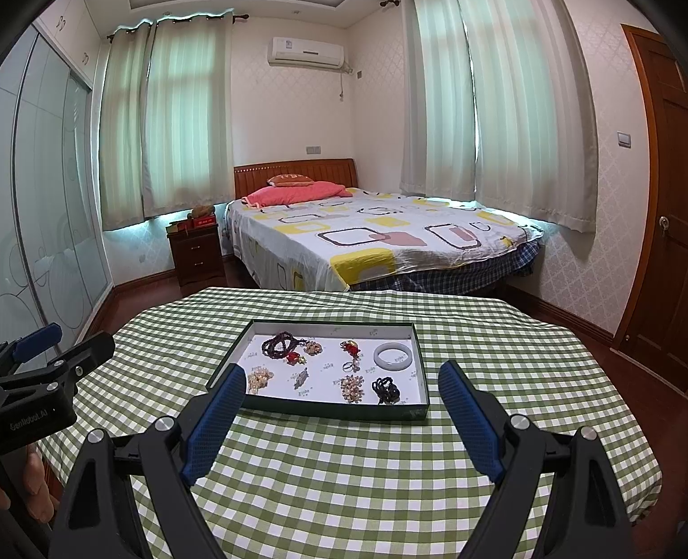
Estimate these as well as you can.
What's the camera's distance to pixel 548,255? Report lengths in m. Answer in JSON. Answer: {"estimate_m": 1.37}
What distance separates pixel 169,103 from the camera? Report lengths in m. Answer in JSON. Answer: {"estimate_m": 1.72}
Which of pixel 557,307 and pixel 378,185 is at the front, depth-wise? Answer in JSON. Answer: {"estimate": "pixel 557,307"}
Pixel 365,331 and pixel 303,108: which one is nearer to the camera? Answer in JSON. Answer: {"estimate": "pixel 365,331"}
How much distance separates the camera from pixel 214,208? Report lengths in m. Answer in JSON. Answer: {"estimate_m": 2.16}
